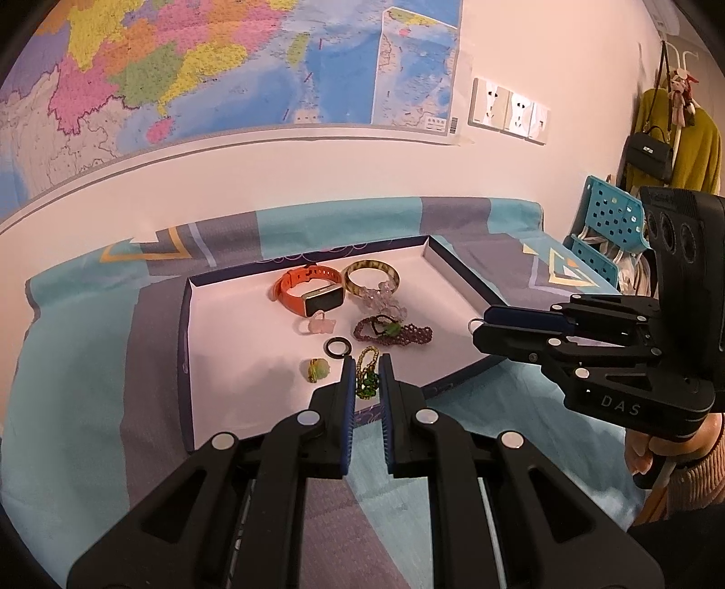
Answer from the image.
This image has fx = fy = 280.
sensor-to-spot at (337, 398) distance: 9.2 cm
sensor-to-spot at (207, 338) distance: 22.7 cm
sensor-to-spot at (425, 74) distance: 30.5 cm
sensor-to-spot at (252, 427) distance: 17.2 cm
